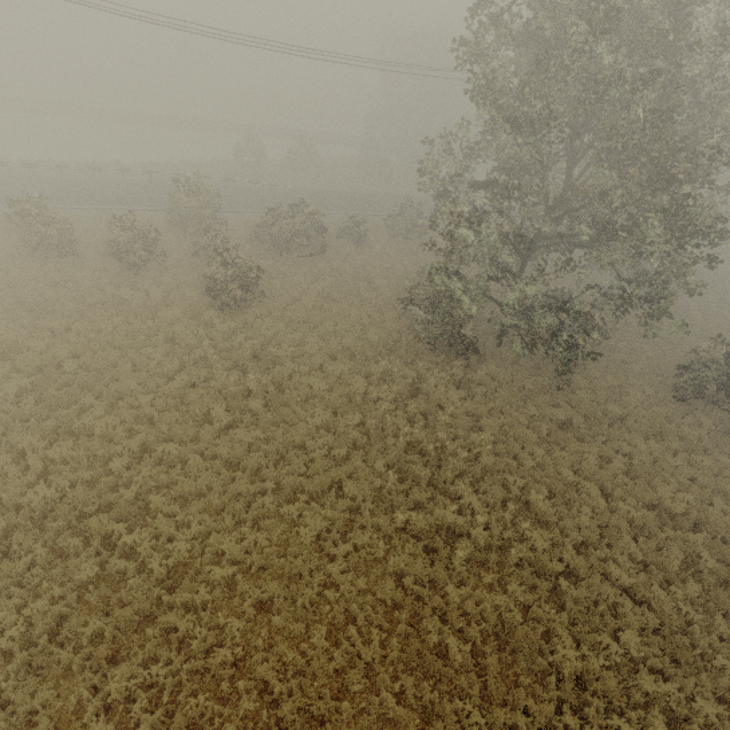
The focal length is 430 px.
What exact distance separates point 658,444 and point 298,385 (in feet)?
46.6

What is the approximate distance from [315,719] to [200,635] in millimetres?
2849

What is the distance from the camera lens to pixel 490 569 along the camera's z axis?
445 inches

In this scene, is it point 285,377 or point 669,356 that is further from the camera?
point 669,356

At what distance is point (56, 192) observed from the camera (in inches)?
1137

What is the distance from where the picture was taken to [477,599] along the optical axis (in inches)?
433

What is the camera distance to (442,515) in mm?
12492

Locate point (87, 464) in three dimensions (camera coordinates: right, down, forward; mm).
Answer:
(-7982, 2821, 12490)

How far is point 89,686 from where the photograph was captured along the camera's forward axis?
8539 millimetres

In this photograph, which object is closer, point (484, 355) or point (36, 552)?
point (36, 552)

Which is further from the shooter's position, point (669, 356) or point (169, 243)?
point (169, 243)

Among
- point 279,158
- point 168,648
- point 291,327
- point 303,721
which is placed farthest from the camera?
point 279,158

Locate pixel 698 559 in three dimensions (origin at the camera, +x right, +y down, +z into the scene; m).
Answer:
(9.75, 5.64, 12.68)

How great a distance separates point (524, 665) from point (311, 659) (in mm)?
4734

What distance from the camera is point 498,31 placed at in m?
15.0

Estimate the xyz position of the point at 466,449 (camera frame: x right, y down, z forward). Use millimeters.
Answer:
(3356, 2743, 14207)

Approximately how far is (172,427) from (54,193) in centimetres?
2530

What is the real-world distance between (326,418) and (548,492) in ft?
25.5

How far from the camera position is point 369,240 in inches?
1209

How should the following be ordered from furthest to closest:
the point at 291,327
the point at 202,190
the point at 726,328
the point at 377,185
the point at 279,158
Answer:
1. the point at 279,158
2. the point at 377,185
3. the point at 726,328
4. the point at 202,190
5. the point at 291,327
